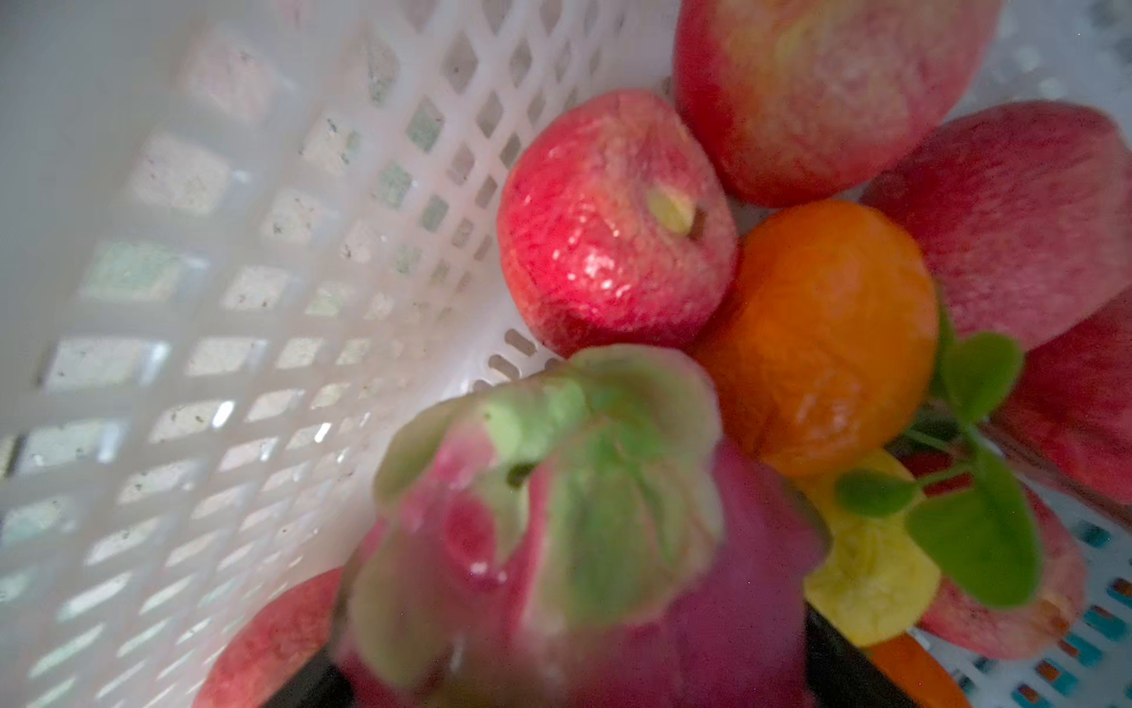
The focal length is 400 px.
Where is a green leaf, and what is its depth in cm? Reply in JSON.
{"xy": [980, 367], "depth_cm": 7.1}
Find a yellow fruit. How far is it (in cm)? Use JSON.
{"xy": [874, 583], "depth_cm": 9.6}
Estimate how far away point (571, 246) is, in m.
0.072
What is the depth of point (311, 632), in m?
0.098
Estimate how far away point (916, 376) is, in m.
0.080
